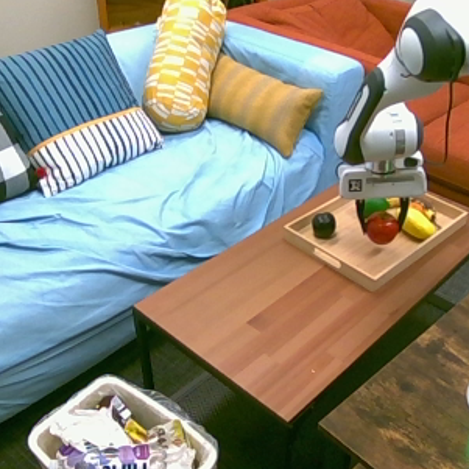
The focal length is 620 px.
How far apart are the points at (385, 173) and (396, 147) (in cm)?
14.9
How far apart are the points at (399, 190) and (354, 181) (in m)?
0.106
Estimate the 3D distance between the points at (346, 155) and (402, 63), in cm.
24.5
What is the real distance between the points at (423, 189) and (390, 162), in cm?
11.2
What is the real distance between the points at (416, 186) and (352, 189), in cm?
14.4
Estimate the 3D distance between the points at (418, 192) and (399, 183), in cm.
4.9
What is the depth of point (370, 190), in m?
1.428
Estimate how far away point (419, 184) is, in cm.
141.1
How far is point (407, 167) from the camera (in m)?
1.378
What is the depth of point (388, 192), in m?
1.426
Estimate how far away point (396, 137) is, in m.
1.244
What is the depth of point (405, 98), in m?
1.103
